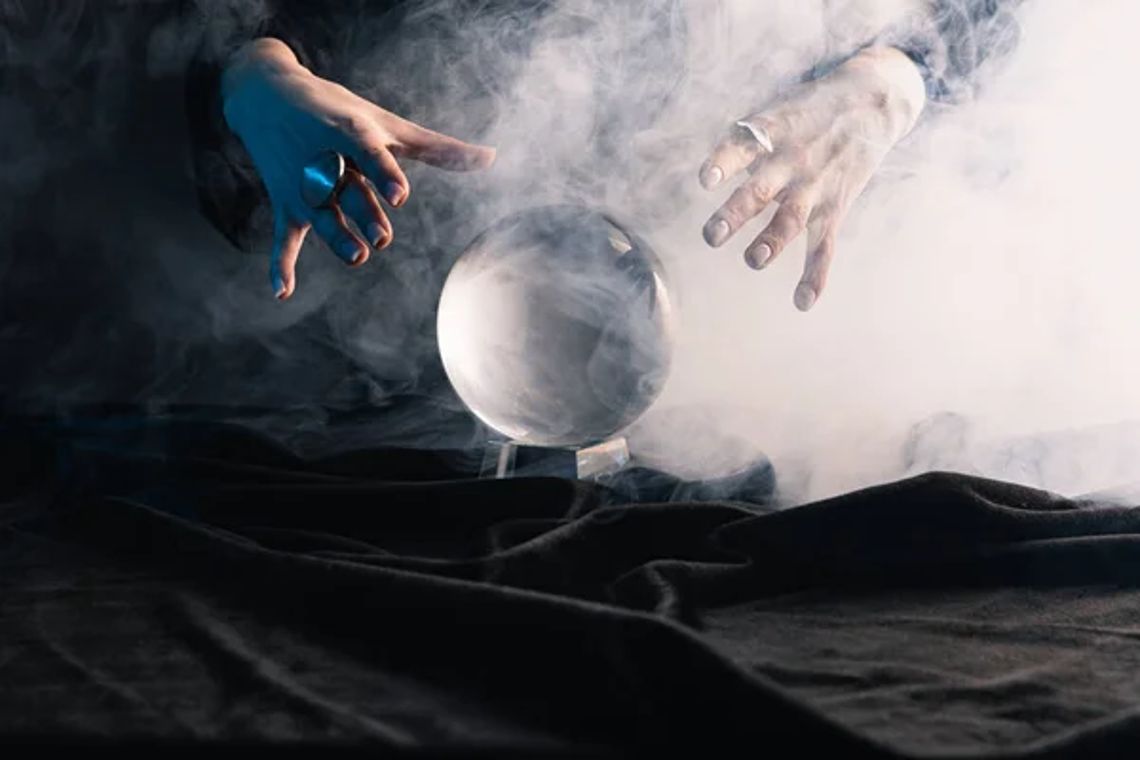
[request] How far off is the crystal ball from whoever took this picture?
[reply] About 112.3 cm
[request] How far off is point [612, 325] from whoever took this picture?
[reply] About 112.9 cm
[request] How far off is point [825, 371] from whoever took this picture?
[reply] About 148.4 cm
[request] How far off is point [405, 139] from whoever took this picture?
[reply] About 115.5 cm
